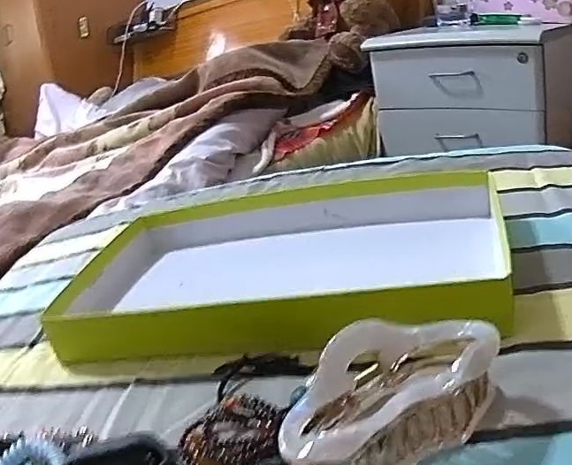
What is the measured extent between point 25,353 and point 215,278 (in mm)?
150

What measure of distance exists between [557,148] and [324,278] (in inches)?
11.73

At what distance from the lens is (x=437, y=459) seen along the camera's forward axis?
0.182 m

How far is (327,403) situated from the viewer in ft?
0.612

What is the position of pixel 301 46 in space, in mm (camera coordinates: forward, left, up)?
(1365, -17, 483)

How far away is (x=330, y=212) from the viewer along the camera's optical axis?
15.52 inches

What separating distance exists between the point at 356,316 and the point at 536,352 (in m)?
0.085

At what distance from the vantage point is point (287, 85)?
50.30 inches

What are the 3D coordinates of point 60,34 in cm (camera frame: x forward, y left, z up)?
(211.7, 101.1, 87.5)

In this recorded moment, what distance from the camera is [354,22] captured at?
4.212 feet

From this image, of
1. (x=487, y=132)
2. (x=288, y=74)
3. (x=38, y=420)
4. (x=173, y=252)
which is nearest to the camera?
(x=38, y=420)

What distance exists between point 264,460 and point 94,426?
0.106 metres

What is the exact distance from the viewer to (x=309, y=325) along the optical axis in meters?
0.259

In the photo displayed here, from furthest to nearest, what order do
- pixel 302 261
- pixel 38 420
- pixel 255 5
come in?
pixel 255 5 > pixel 302 261 > pixel 38 420

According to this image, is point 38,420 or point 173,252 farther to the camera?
point 173,252

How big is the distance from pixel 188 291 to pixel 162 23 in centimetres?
205.0

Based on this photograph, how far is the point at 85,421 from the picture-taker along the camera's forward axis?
10.33 inches

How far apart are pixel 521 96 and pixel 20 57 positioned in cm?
223.2

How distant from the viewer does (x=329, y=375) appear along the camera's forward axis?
0.193 meters

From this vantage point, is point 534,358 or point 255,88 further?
point 255,88

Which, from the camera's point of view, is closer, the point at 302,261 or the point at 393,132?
the point at 302,261

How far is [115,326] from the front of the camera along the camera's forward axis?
293 millimetres

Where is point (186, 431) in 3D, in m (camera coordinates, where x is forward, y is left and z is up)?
(0.230, 0.048, -0.085)
